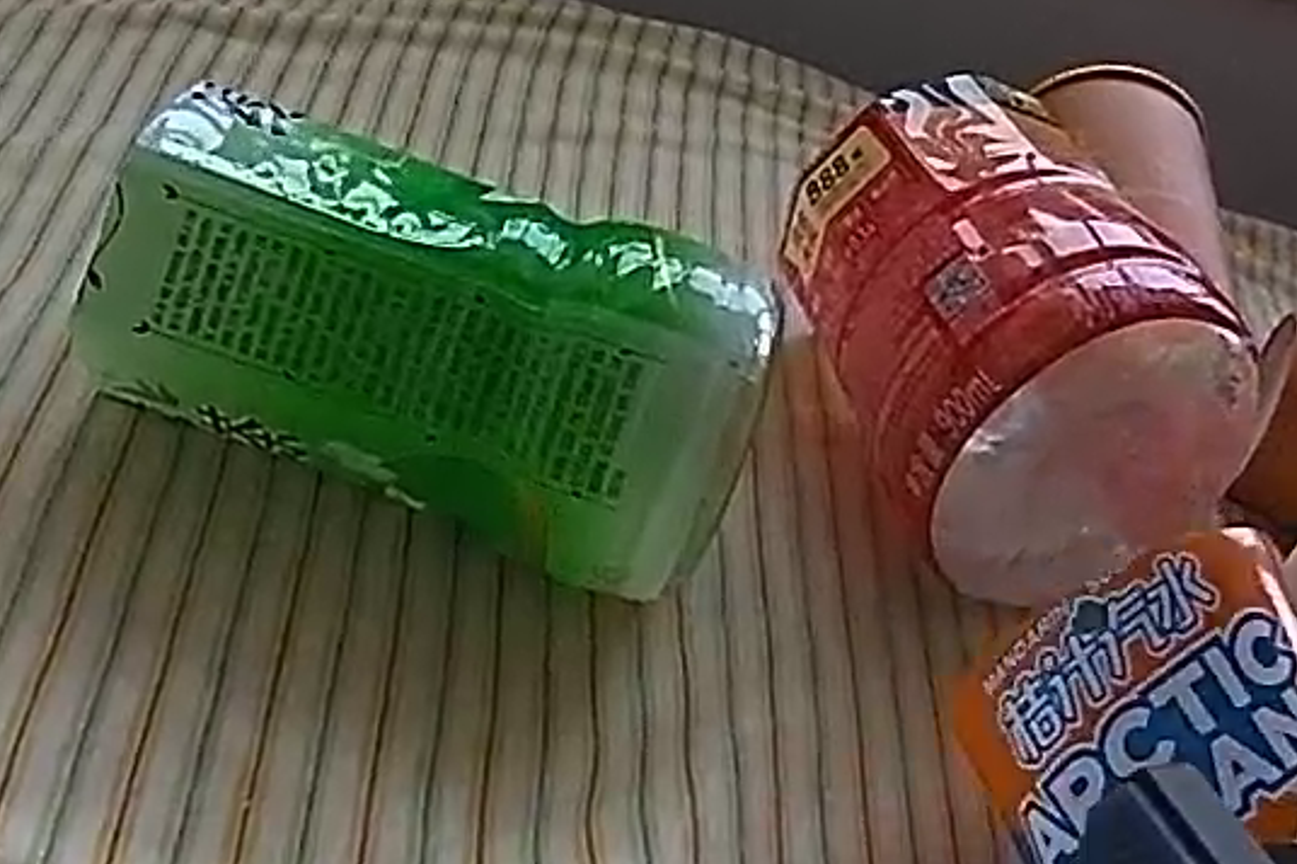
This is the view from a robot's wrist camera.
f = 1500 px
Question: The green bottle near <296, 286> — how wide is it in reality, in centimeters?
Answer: 5.7 cm, roughly.

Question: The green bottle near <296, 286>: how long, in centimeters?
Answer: I'd put the green bottle near <296, 286> at 11.5 cm.

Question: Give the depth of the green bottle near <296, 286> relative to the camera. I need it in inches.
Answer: Its depth is about 9.9 in.

